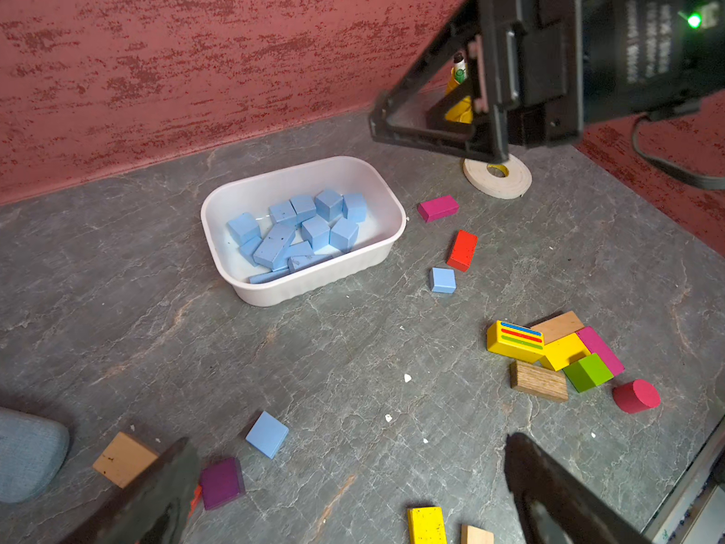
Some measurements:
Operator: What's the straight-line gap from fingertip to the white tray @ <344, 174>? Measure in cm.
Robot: About 42.7 cm from the white tray @ <344, 174>.
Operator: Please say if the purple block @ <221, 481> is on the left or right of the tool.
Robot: Left.
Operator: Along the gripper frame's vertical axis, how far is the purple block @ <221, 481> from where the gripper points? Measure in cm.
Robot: The up/down move of the end effector in its own frame that lines it up with the purple block @ <221, 481> is 18.3 cm down.
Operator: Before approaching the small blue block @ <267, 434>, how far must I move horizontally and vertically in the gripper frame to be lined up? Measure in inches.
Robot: It's 3.2 in left and 7.1 in down in the gripper's frame.
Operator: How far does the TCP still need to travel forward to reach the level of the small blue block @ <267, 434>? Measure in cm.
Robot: The small blue block @ <267, 434>: 14.3 cm.
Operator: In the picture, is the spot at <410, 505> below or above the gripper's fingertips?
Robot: In the picture, the spot at <410, 505> is below the gripper's fingertips.
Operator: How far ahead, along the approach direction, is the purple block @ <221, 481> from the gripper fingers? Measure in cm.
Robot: It's 10.2 cm.
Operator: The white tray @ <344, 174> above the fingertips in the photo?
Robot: Yes.
